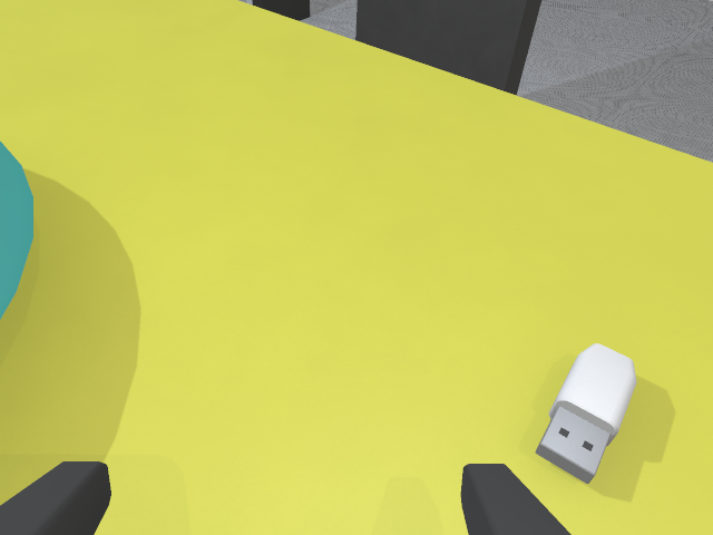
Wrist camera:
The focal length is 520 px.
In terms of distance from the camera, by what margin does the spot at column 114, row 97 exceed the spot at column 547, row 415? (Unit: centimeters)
11.0 cm
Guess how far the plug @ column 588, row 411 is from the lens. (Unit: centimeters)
11.7 cm
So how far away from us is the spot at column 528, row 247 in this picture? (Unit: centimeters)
17.3 cm
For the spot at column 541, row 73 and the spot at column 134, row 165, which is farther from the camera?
the spot at column 541, row 73
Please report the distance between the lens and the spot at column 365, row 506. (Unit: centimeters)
10.9 cm
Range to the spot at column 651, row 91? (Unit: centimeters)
243.4 cm
